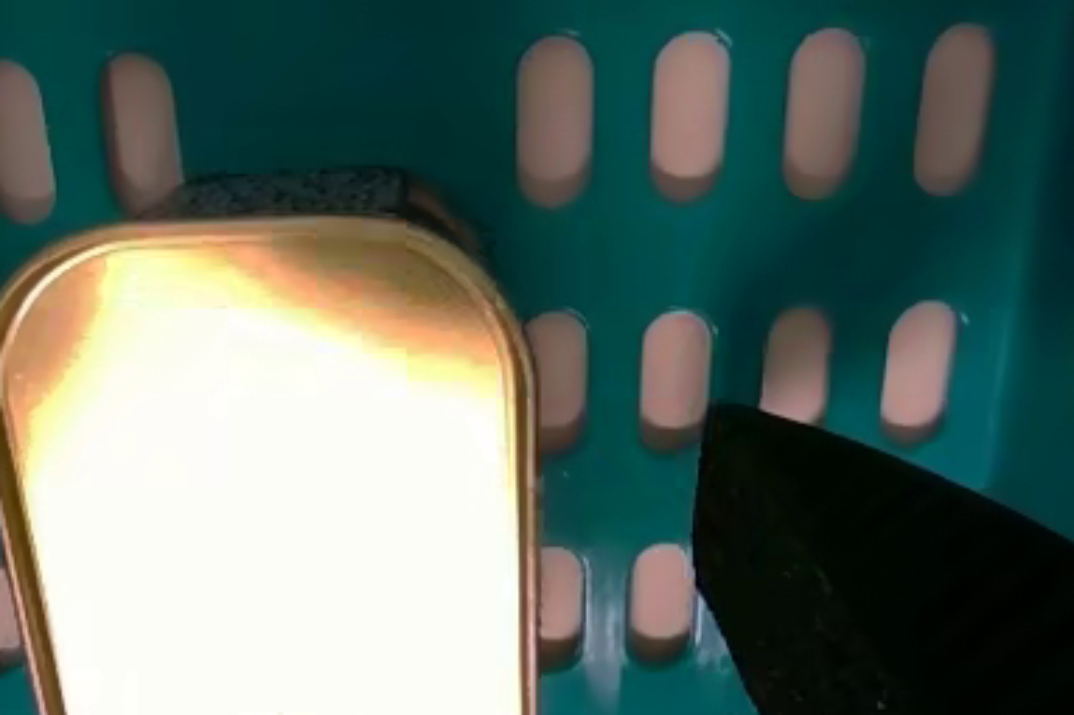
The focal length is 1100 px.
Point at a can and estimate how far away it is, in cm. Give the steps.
Location: (273, 609)
Edge pixels: (20, 625), (533, 607)
Span in pixels = sqrt((533 - 20)**2 + (625 - 607)**2) = 513 px
Actual span ~ 5.6 cm
Distance = focal length * actual span / span in pixels = 1100 * 5.6 / 513 = 12.0 cm
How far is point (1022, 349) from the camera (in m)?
0.156
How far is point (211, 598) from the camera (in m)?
0.118
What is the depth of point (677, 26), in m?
0.142
